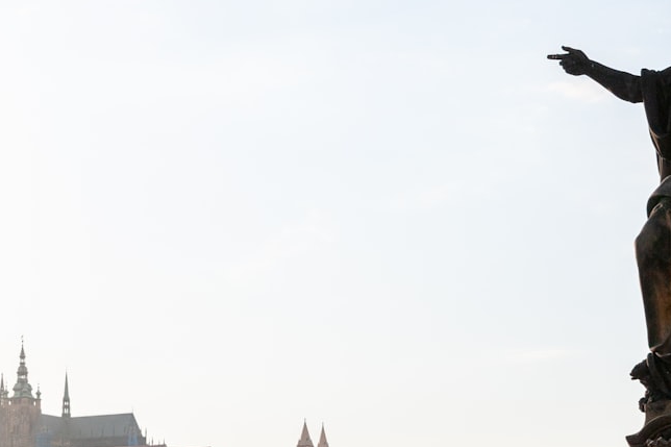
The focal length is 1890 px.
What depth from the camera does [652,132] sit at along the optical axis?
8.21 m

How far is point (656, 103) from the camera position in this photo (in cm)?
816

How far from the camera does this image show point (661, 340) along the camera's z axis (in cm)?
784

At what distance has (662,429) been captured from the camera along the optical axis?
772 centimetres

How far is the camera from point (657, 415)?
785cm

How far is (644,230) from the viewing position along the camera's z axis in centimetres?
783

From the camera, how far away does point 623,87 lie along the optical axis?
8.33 meters
